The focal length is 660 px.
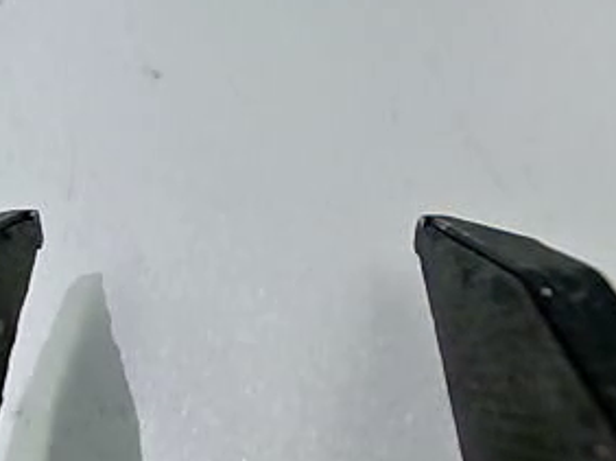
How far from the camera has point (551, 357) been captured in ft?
0.214

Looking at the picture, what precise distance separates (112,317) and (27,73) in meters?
0.058

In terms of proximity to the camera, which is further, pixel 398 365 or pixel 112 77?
pixel 112 77

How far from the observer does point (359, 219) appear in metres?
0.113

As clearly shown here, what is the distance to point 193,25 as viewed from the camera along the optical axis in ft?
0.446

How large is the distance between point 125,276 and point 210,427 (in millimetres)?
29

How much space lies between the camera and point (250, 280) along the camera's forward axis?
10.9 cm

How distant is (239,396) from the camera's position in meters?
0.100

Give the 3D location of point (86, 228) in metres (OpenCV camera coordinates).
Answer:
(-0.039, 0.000, 0.114)

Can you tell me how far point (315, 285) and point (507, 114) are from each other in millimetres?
48

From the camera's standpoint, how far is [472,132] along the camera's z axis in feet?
0.398

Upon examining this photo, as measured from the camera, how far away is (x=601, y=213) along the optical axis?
11.3 cm

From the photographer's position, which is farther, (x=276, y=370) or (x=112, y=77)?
(x=112, y=77)

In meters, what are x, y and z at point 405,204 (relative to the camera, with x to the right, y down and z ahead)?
(0.016, -0.005, 0.115)

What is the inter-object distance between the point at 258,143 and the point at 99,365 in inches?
1.91

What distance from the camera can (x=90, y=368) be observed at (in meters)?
0.102

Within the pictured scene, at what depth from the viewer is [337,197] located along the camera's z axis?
0.116m

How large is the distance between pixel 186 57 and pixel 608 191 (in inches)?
3.21

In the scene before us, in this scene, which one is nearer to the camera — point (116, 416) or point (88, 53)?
point (116, 416)

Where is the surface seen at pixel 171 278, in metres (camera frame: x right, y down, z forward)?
(-0.023, 0.008, 0.109)

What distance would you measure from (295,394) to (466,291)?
3.1 centimetres
